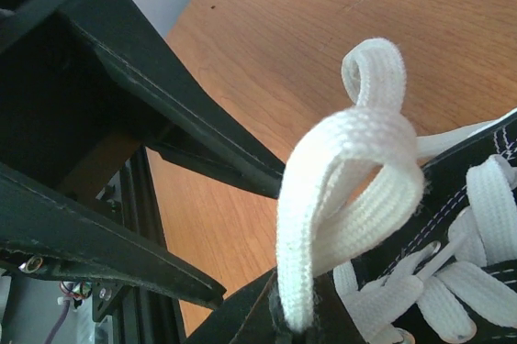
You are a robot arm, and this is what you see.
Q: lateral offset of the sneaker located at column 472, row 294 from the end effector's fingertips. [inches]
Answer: My estimate is 1.8 inches right.
